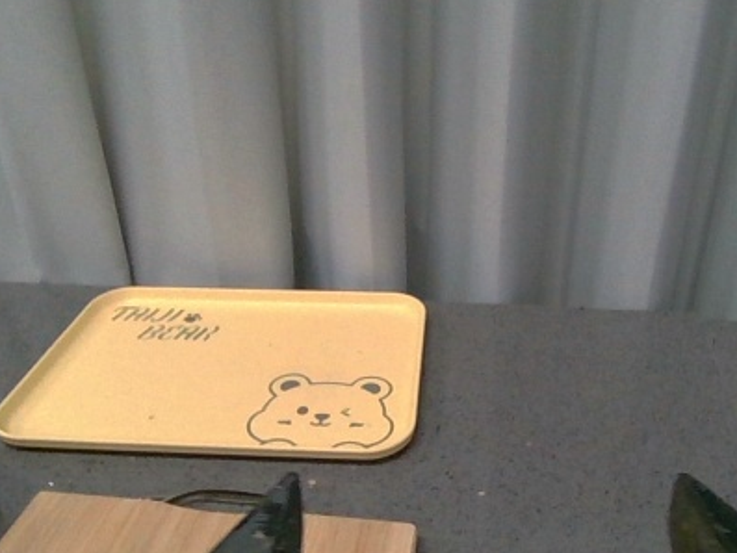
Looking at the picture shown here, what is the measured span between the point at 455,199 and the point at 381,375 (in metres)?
0.197

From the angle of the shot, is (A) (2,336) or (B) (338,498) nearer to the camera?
(B) (338,498)

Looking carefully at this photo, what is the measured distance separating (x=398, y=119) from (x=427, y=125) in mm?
34

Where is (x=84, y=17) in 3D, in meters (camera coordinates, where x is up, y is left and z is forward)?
(0.221, 0.242, 0.661)

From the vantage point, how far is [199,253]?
72.5 centimetres

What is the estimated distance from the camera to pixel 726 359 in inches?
24.14

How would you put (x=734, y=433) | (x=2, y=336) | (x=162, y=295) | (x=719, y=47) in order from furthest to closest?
(x=162, y=295)
(x=2, y=336)
(x=719, y=47)
(x=734, y=433)

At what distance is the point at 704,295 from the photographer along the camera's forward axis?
71.2 centimetres

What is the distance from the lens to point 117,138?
70.2 cm

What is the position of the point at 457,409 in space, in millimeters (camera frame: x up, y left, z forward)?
(-102, -69, 560)

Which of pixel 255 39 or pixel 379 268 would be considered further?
pixel 379 268

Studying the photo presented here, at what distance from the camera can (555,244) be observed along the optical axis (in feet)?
2.358

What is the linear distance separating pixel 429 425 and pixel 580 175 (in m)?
0.292

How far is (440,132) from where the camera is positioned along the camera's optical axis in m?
0.683

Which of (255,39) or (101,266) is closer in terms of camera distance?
(255,39)

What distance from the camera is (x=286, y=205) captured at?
716mm

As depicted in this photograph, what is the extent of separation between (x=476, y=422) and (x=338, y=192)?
261 millimetres

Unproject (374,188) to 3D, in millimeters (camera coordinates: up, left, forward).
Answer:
(79, -6, 677)

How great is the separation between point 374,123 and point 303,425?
271 millimetres

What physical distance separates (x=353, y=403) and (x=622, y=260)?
0.988 ft

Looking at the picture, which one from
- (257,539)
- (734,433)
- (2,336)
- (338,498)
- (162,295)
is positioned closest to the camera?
(257,539)

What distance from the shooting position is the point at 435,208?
718 millimetres

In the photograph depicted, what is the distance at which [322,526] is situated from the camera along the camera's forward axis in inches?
17.06
